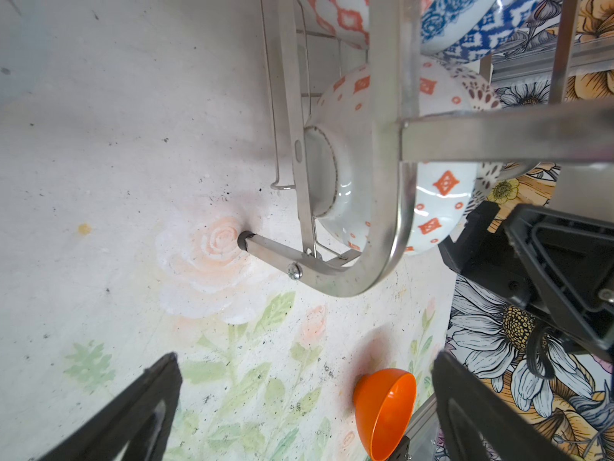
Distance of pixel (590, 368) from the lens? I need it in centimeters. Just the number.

50.5

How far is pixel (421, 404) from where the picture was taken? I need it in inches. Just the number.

23.2

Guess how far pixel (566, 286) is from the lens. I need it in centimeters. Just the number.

14.6

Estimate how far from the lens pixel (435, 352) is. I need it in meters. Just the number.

0.592

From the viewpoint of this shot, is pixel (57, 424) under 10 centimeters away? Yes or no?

no

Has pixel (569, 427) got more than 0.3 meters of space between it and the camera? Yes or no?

yes

